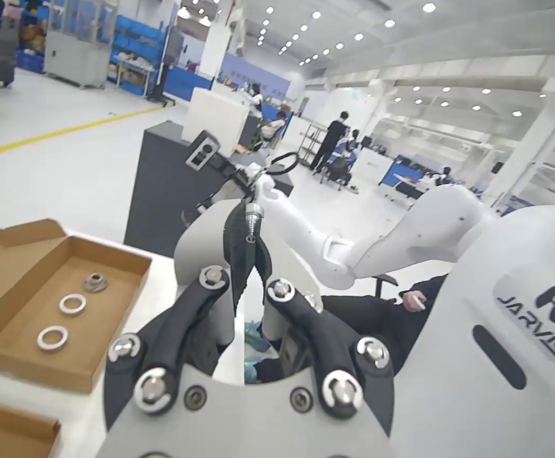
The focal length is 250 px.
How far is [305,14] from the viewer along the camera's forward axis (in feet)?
20.261

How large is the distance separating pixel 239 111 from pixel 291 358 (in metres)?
1.202

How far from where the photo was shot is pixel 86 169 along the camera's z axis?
91.73 inches

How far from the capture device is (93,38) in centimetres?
407.6

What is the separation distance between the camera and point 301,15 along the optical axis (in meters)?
6.200

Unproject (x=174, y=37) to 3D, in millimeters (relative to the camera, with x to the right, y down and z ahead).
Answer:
(-2188, -4124, 4941)

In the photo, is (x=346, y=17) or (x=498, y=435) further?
(x=346, y=17)

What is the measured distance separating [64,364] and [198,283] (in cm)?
53.1

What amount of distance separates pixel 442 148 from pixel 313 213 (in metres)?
4.469

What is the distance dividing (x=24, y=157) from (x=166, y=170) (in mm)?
2109

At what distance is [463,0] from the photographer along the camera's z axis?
3.815 metres

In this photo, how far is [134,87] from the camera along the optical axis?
5405 millimetres

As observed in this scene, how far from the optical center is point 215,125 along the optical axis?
1135mm

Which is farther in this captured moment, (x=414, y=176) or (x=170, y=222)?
(x=414, y=176)

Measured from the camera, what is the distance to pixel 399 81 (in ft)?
21.214

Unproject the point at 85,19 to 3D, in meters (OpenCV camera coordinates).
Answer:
(-3.503, -3.877, 3.871)

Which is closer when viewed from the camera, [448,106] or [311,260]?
[311,260]

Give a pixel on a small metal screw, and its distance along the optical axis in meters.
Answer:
(252, 218), 0.131 meters
